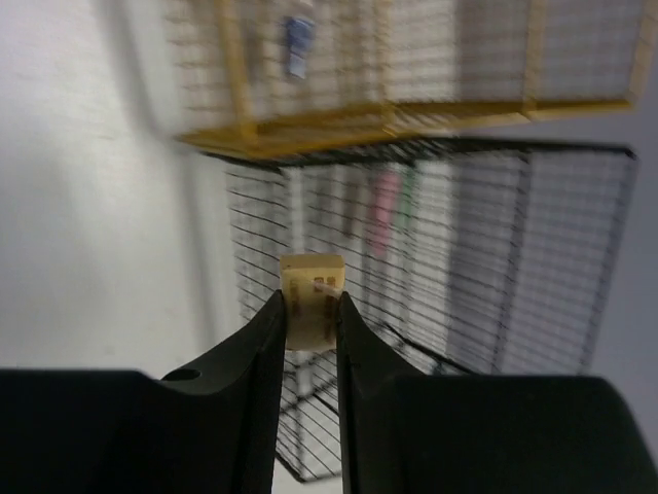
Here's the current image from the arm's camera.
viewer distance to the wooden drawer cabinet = no wooden drawer cabinet in this image
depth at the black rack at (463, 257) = 61.5 cm
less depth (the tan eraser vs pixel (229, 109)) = the tan eraser
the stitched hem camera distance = no stitched hem in this image
